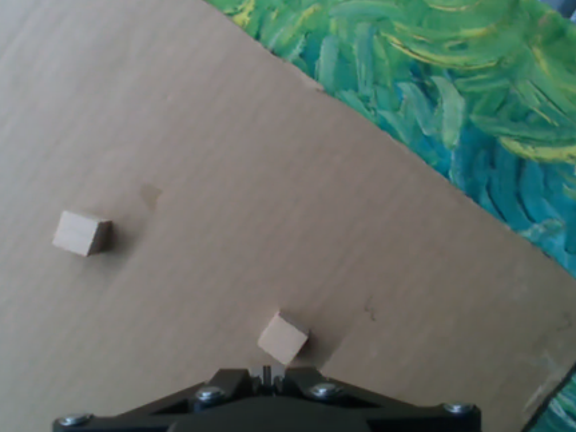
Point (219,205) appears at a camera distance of 33.2 centimeters.
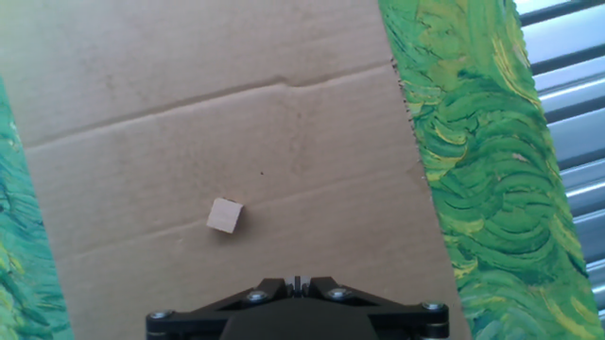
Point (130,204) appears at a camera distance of 31.8 centimeters.
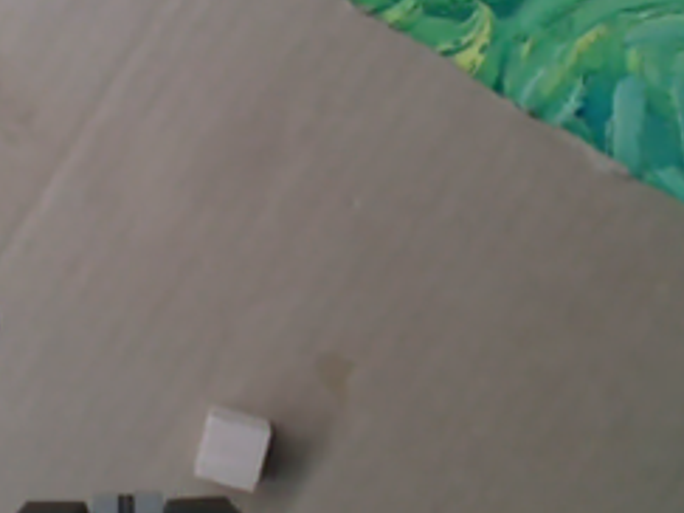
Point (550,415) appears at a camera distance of 42.6 centimeters.
